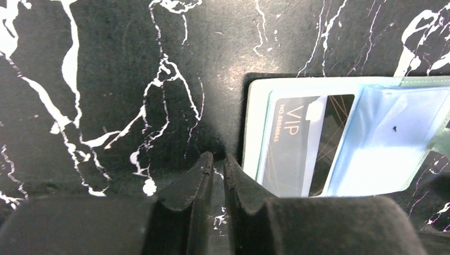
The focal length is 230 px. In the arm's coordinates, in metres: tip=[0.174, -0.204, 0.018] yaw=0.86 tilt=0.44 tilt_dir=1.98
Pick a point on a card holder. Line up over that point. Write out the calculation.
Card holder: at (254, 127)
Where the gripper would land: (216, 154)
Offset right in the image ≈ 0.022 m
Offset up in the image ≈ 0.022 m
Image right, in the arm's axes = (cos(yaw), sin(yaw)) = (cos(0.86), sin(0.86)) = (0.652, 0.758)
Image up, in the arm's axes = (-sin(yaw), cos(yaw)) = (-0.758, 0.652)
Move = offset right × image right + offset up × image up = 0.022 × (0.652, 0.758) + 0.022 × (-0.758, 0.652) = (-0.002, 0.031) m
Goal = tip + move = (0.174, -0.204) + (-0.002, 0.031) = (0.172, -0.173) m
Length of the move = √((-0.002)² + 0.031²) = 0.031 m
Lined up already (within 0.02 m)? 0.031 ≥ 0.02, so no
